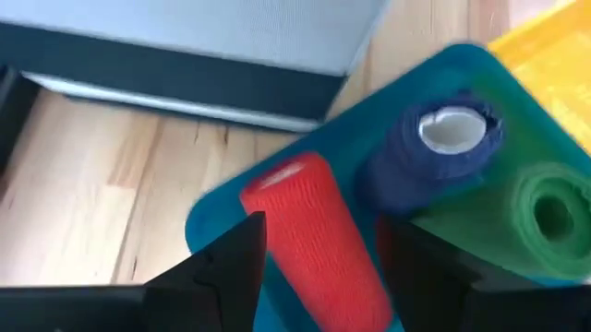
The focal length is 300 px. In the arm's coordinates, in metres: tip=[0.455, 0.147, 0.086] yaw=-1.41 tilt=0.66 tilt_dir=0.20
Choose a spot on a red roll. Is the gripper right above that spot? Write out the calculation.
Red roll: at (318, 241)
Going straight down, the gripper lands at: (322, 229)
Offset right in the picture ≈ -0.002 m
Offset up in the picture ≈ -0.005 m
Picture right, in the arm's axes = (cos(yaw), sin(yaw)) = (cos(-1.41), sin(-1.41)) = (0.160, -0.987)
Picture up, in the arm's axes = (-sin(yaw), cos(yaw)) = (0.987, 0.160)
Move = offset right × picture right + offset up × picture up = -0.002 × (0.160, -0.987) + (-0.005) × (0.987, 0.160) = (-0.005, 0.001) m
Target = tip + move = (0.455, 0.147) + (-0.005, 0.001) = (0.450, 0.148) m
Distance to move = √((-0.005)² + 0.001²) = 0.005 m
Lined up (within 0.02 m)? 0.005 < 0.02, so yes
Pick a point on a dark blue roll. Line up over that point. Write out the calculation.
Dark blue roll: at (434, 151)
Going straight down, the gripper lands at: (322, 229)
Offset right in the picture ≈ 0.038 m
Offset up in the picture ≈ 0.022 m
Picture right, in the arm's axes = (cos(yaw), sin(yaw)) = (cos(-1.41), sin(-1.41)) = (0.160, -0.987)
Picture up, in the arm's axes = (-sin(yaw), cos(yaw)) = (0.987, 0.160)
Move = offset right × picture right + offset up × picture up = 0.038 × (0.160, -0.987) + 0.022 × (0.987, 0.160) = (0.028, -0.034) m
Target = tip + move = (0.455, 0.147) + (0.028, -0.034) = (0.483, 0.113) m
Distance to move = √(0.028² + (-0.034)²) = 0.044 m
Lined up to begin with (within 0.02 m)? 0.044 ≥ 0.02, so no
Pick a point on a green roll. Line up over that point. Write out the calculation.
Green roll: at (546, 217)
Going straight down, the gripper lands at: (322, 229)
Offset right in the picture ≈ 0.079 m
Offset up in the picture ≈ 0.000 m
Picture right, in the arm's axes = (cos(yaw), sin(yaw)) = (cos(-1.41), sin(-1.41)) = (0.160, -0.987)
Picture up, in the arm's axes = (-sin(yaw), cos(yaw)) = (0.987, 0.160)
Move = offset right × picture right + offset up × picture up = 0.079 × (0.160, -0.987) + 0.000 × (0.987, 0.160) = (0.013, -0.078) m
Target = tip + move = (0.455, 0.147) + (0.013, -0.078) = (0.468, 0.069) m
Distance to move = √(0.013² + (-0.078)²) = 0.079 m
Lined up to begin with (within 0.02 m)? 0.079 ≥ 0.02, so no
